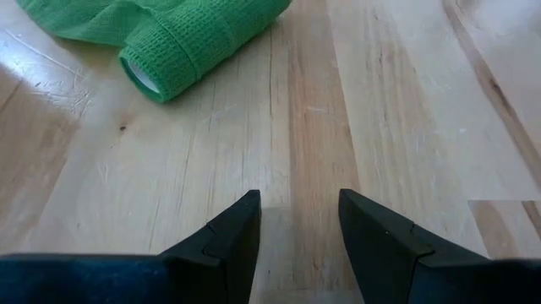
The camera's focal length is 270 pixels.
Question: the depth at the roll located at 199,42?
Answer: The depth is 0.133 meters.

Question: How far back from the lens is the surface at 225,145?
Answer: Looks like 0.129 meters.

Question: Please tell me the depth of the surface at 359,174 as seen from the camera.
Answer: Roughly 0.122 meters.

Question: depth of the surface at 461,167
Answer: It's 0.124 meters away.

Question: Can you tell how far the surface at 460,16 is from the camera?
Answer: Around 0.185 meters.

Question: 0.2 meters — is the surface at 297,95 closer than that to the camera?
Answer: yes

